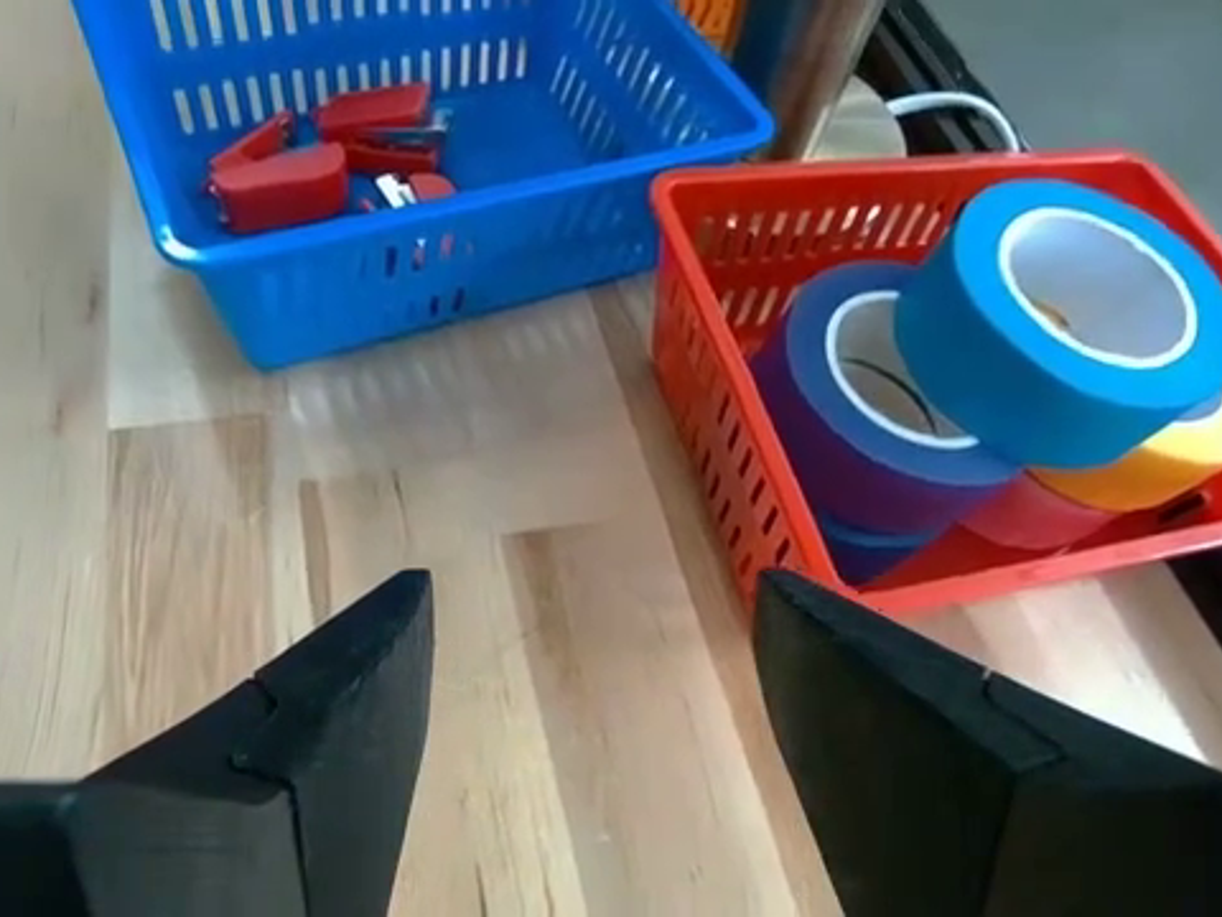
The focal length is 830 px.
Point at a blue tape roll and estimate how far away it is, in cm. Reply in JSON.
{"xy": [1067, 342], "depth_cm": 15.8}
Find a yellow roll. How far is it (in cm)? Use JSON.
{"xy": [1210, 441], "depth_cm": 18.4}
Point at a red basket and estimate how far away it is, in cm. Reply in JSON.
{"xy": [762, 225], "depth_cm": 21.3}
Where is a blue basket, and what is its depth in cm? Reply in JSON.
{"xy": [594, 100], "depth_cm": 27.0}
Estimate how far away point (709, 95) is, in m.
0.224
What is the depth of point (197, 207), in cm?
23.5
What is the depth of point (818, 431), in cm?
17.5
